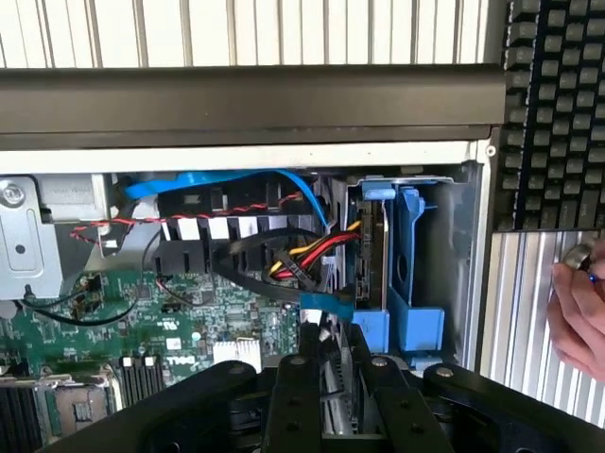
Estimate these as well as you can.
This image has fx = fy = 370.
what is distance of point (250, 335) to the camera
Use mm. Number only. 365
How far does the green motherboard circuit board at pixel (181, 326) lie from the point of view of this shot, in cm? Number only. 35.9
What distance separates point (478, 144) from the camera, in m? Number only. 0.185
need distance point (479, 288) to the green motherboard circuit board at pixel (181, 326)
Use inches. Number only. 10.7
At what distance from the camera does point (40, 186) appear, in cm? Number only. 24.5
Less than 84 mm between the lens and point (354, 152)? No
